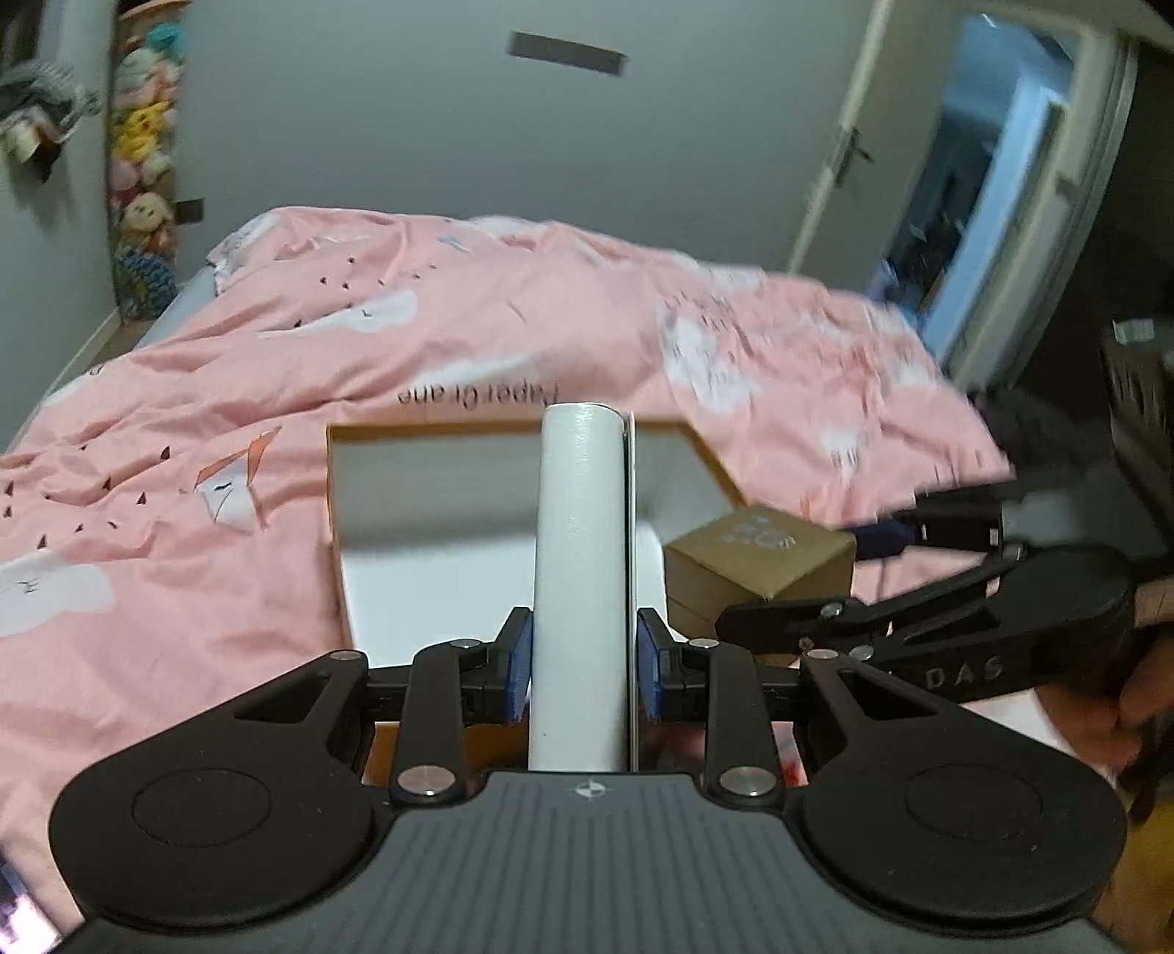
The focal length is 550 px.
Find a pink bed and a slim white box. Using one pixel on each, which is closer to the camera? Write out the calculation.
Pink bed: pixel (184, 588), depth ≈ 30.9 cm
Slim white box: pixel (584, 580), depth ≈ 14.4 cm
Depths: 14.4 < 30.9
Answer: slim white box
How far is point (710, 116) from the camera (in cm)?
173.6
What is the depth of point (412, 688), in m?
0.083
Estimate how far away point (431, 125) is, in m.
1.557
